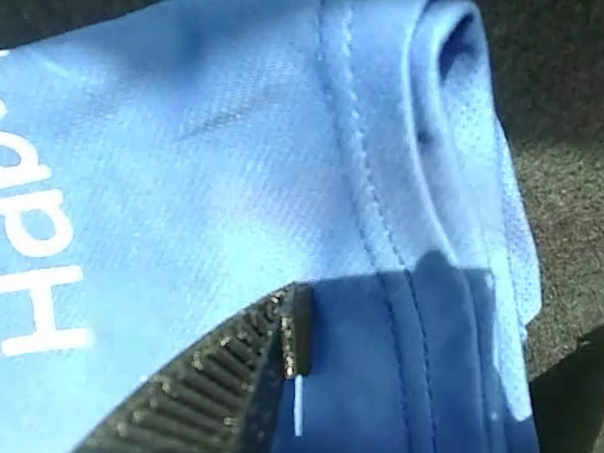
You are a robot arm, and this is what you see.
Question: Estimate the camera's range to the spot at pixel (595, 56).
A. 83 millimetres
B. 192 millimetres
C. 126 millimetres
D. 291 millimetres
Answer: C.

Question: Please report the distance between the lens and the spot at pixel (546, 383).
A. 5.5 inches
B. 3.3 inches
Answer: A.

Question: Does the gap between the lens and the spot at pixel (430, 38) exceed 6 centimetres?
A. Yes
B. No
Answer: A.

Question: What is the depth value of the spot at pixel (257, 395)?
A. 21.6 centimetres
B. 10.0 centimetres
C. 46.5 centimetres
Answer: B.

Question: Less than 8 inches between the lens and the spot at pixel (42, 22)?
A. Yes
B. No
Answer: A.

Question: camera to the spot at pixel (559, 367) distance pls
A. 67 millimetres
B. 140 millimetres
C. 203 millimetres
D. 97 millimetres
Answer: B.

